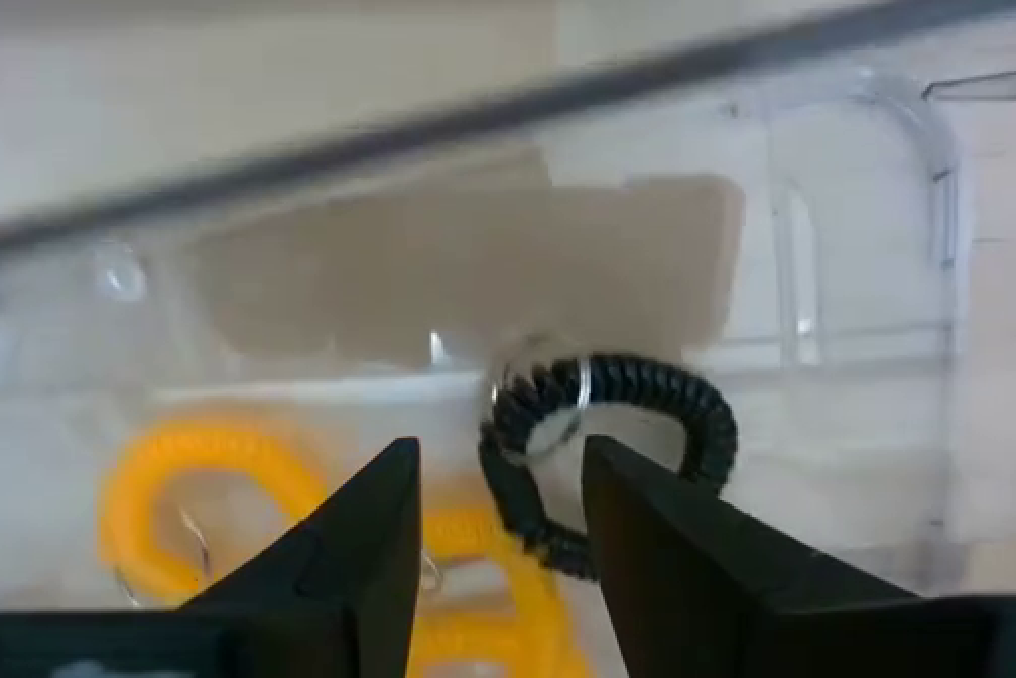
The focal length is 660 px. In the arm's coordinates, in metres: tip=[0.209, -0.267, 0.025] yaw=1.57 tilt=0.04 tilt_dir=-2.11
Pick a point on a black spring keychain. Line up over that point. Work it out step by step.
Black spring keychain: pixel (642, 382)
Spot straight below the gripper: (508, 400)
Gap right in the image ≈ 0.027 m
Gap up in the image ≈ 0.005 m
Image right, in the arm's axes = (cos(yaw), sin(yaw)) = (cos(1.57), sin(1.57)) = (0.001, 1.000)
Image up, in the arm's axes = (-sin(yaw), cos(yaw)) = (-1.000, 0.001)
Move = gap right × image right + gap up × image up = 0.027 × (0.001, 1.000) + 0.005 × (-1.000, 0.001) = (-0.005, 0.027) m
New position = tip + move = (0.209, -0.267) + (-0.005, 0.027) = (0.204, -0.240) m
Distance to move = √((-0.005)² + 0.027²) = 0.027 m
Lined up before the move (within 0.02 m)? 0.027 ≥ 0.02, so no
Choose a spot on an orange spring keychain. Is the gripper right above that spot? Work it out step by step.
Orange spring keychain: pixel (521, 642)
Spot straight below the gripper: (508, 400)
Gap right in the image ≈ 0.005 m
Gap up in the image ≈ -0.064 m
Image right, in the arm's axes = (cos(yaw), sin(yaw)) = (cos(1.57), sin(1.57)) = (0.001, 1.000)
Image up, in the arm's axes = (-sin(yaw), cos(yaw)) = (-1.000, 0.001)
Move = gap right × image right + gap up × image up = 0.005 × (0.001, 1.000) + (-0.064) × (-1.000, 0.001) = (0.064, 0.005) m
New position = tip + move = (0.209, -0.267) + (0.064, 0.005) = (0.273, -0.262) m
Distance to move = √(0.064² + 0.005²) = 0.064 m
Lined up (within 0.02 m)? 0.064 ≥ 0.02, so no
